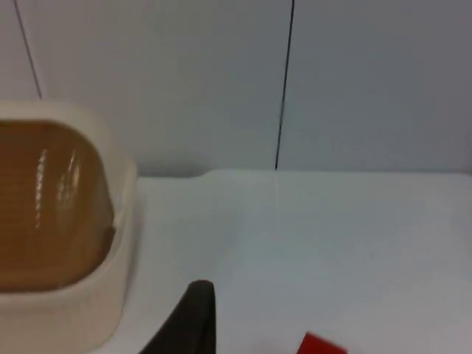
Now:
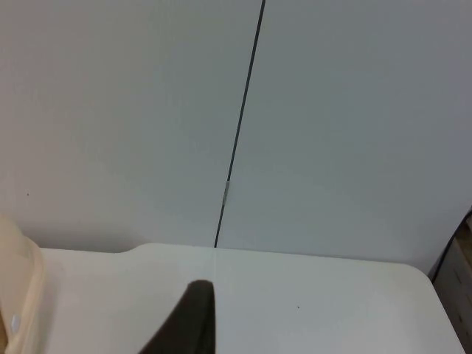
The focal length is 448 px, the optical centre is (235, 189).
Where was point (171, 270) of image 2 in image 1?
[238, 188]
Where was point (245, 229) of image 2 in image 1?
[303, 149]
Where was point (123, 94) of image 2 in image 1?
[186, 22]
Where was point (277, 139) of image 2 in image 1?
[326, 51]
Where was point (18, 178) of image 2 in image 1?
[102, 112]
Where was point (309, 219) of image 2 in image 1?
[362, 133]
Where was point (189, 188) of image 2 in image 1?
[249, 110]
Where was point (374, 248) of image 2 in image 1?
[429, 160]
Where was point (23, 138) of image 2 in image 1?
[105, 73]
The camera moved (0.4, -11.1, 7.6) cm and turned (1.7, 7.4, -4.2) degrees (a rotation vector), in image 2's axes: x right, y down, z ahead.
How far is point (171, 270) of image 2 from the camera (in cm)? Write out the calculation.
In image 1: (238, 188)
Lens distortion: small
Without the rotation = (238, 188) rotated by (-1.7, -7.4, 4.2) degrees = (179, 199)
Parallax in y = 199 − 270 = -71 px
Pixels from centre = 199 − 189 = 10 px
Depth = (focal length × move down − pixels from centre × move ahead) / parallax = (448 × (-11.1) − 10 × 7.6) / (-71) = (-4972.8 − 76) / (-71) = -5048.8 / (-71) = 71.1 cm
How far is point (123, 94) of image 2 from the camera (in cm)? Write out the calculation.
In image 1: (186, 22)
Lens distortion: small
Without the rotation = (186, 22) rotated by (-1.7, -7.4, 4.2) degrees = (139, 28)
Parallax in y = 28 − 94 = -66 px
Pixels from centre = 28 − 189 = -161 px
Depth = (focal length × move down − pixels from centre × move ahead) / parallax = (448 × (-11.1) − (-161) × 7.6) / (-66) = (-4972.8 − (-1223.6)) / (-66) = -3749.2 / (-66) = 56.8 cm
